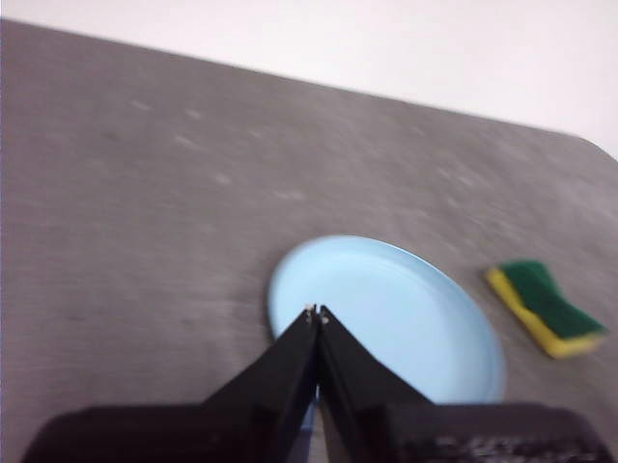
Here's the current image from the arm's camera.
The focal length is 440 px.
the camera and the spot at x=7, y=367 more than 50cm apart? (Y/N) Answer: N
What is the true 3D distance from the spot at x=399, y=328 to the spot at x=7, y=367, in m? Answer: 0.286m
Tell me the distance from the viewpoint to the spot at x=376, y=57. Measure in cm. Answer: 79.1cm
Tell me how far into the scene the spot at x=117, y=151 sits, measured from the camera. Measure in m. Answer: 0.453m
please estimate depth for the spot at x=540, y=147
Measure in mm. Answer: 930mm
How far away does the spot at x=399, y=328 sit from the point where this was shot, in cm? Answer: 38.6cm
